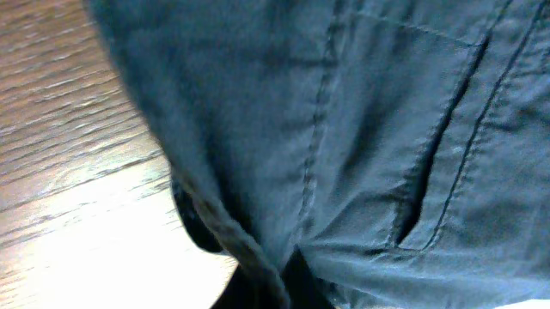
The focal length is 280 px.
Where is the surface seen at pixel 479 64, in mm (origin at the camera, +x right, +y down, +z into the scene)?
(64, -28, 87)

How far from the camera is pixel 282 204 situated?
8.9cm

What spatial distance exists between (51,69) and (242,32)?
0.05 m

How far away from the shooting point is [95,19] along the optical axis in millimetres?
63

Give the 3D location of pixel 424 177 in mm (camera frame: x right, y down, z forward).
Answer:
(54, 8, 101)

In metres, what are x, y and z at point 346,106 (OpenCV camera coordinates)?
(0.021, -0.014, 0.083)

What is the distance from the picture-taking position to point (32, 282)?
3.80 inches

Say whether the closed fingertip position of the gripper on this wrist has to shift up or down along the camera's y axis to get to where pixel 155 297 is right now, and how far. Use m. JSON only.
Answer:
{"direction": "down", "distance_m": 0.024}

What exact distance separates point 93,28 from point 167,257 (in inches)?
3.08

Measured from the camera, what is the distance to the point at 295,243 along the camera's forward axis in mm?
96

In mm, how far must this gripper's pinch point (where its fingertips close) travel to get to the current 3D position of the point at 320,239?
18

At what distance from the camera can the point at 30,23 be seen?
0.201 ft

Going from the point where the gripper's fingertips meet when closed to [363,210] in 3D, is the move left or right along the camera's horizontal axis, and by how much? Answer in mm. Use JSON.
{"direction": "right", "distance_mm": 33}

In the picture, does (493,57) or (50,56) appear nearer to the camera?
(50,56)

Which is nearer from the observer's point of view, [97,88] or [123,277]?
[97,88]

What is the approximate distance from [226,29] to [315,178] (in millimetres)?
51

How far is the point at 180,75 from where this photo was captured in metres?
0.07

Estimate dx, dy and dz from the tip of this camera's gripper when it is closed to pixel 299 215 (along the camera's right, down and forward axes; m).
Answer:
(0.009, -0.013, -0.002)

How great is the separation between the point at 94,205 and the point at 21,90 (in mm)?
37

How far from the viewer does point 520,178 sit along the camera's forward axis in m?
0.11

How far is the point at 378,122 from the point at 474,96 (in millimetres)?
35

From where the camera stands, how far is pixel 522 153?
4.20 inches

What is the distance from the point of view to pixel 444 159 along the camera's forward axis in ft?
0.33

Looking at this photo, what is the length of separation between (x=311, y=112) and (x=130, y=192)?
6.1 cm

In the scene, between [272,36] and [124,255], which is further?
[124,255]
